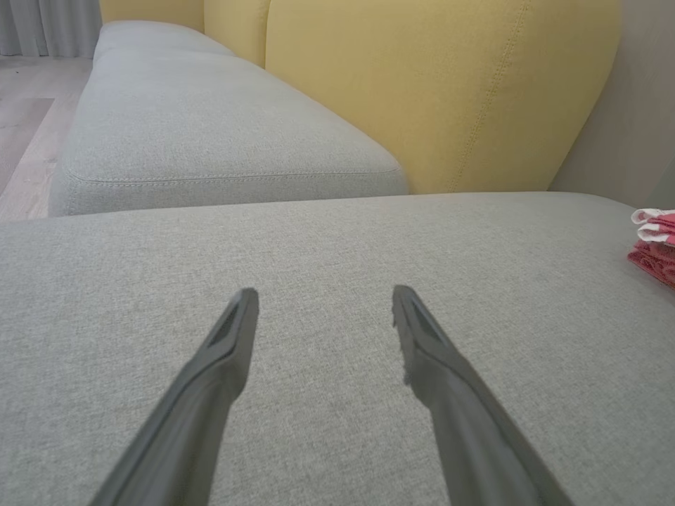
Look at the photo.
- distance camera the point at 197,190
- approx. 45.8 centimetres
- Is it the point at 574,261 or the point at 600,67 that's closer to the camera?
- the point at 574,261
- Can you tell me which is farther away, the point at 616,34 or the point at 276,34?
- the point at 276,34
- Tell me how far into the scene the point at 378,202 sits, measured from the camera.
- approx. 39.0 centimetres
- What's the length of the vector from the point at 197,190 to the point at 574,261?
- approx. 44.1 centimetres
- please estimate depth for the point at 373,195
- approx. 59.7 centimetres
- distance from the point at 373,195 to the point at 616,34?
- approx. 48.9 centimetres
